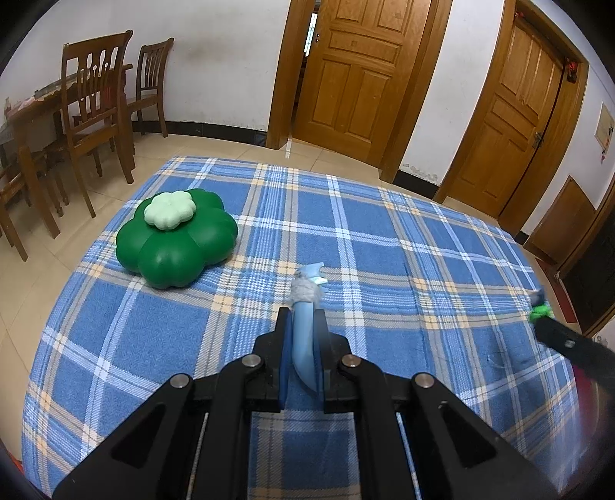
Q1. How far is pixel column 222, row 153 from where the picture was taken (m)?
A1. Looks like 1.510 m.

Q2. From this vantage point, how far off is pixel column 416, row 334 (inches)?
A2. Somewhere near 5.9 in.

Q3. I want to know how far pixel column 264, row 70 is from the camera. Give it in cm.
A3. Close to 124.3 cm.

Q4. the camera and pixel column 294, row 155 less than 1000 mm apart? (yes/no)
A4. no

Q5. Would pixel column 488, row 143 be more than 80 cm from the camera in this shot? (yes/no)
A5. yes

